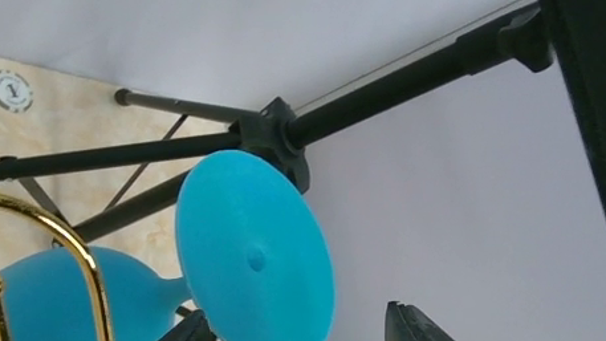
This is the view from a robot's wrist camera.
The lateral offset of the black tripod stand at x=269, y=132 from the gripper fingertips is 22 mm to the left.
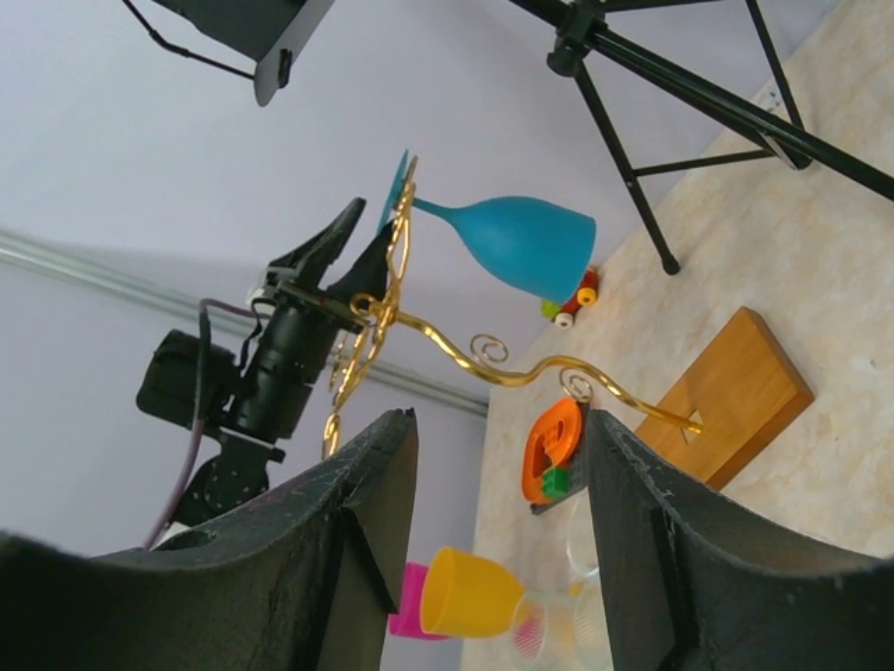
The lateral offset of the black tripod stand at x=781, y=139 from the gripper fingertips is 190 mm to the right.
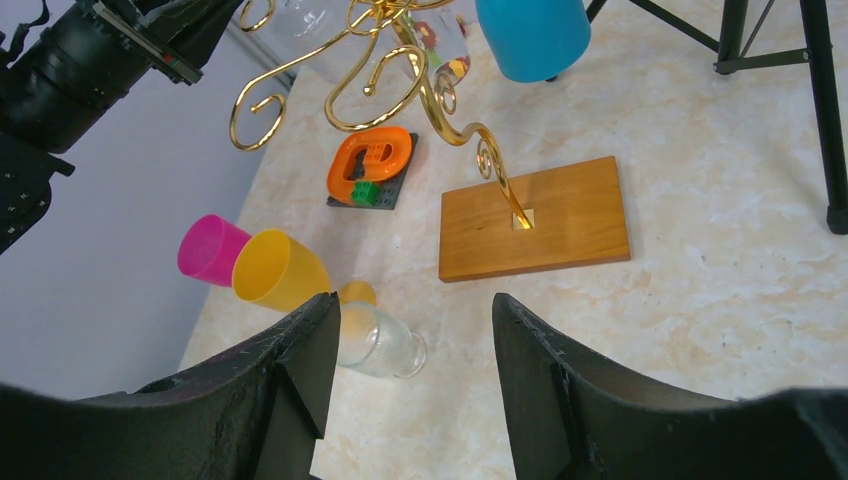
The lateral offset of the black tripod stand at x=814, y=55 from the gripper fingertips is 283 mm to the right.
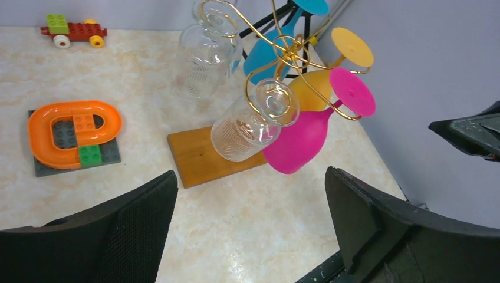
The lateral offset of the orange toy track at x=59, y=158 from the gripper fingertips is 327 mm to the left.
